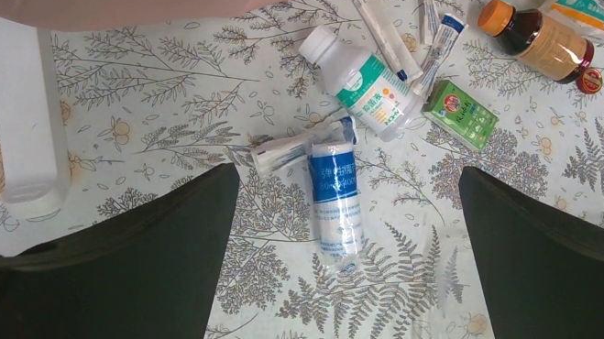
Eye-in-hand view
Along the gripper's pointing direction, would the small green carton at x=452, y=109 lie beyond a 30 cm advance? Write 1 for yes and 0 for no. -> 0
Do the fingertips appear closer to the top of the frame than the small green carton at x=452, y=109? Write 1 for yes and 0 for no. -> 0
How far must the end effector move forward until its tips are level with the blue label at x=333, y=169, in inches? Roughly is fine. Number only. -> 3
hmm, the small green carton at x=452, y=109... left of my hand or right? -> right
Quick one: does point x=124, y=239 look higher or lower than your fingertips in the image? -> lower
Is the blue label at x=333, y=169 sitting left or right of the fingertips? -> left
